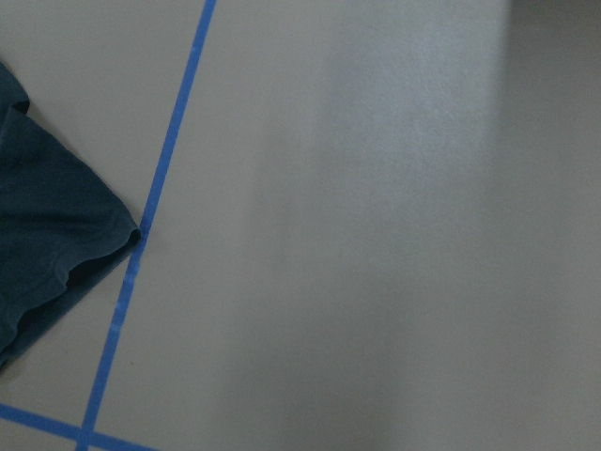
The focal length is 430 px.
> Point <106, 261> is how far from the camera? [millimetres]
344
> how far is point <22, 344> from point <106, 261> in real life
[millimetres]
90
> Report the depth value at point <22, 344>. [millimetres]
336
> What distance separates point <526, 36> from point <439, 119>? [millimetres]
97
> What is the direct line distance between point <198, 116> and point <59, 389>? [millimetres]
240
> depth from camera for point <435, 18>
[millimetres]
354
